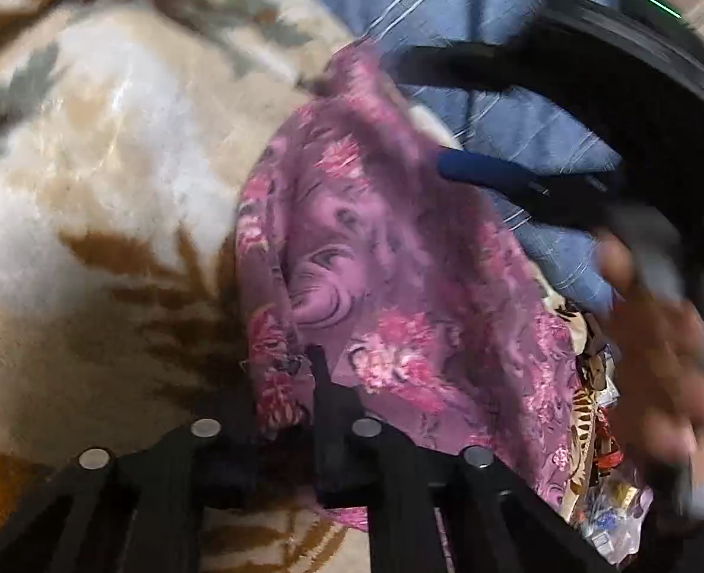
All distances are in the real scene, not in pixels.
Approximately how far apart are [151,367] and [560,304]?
58.8 centimetres

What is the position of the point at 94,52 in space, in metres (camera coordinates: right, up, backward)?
(-0.085, 0.081, -0.082)

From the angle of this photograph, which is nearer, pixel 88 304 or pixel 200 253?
pixel 88 304

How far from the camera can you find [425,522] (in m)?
0.053

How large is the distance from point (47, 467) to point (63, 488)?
1.60 inches

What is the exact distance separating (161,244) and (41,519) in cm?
9.6

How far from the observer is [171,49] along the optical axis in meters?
0.106

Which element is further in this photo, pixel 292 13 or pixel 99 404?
pixel 292 13

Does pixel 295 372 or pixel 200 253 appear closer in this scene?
pixel 295 372

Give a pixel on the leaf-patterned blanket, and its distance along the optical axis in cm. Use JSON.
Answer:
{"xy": [25, 183], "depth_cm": 7.5}

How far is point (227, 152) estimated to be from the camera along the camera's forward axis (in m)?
0.145

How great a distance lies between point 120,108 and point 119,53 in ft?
0.078

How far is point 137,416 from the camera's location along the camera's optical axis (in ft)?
0.310

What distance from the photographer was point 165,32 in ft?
0.342

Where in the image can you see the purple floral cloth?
(399, 254)

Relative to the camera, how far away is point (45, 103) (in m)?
0.076

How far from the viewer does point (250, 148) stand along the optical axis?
15.6 cm

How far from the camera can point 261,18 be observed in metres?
0.194

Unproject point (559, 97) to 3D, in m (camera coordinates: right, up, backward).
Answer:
(0.062, 0.051, -0.082)
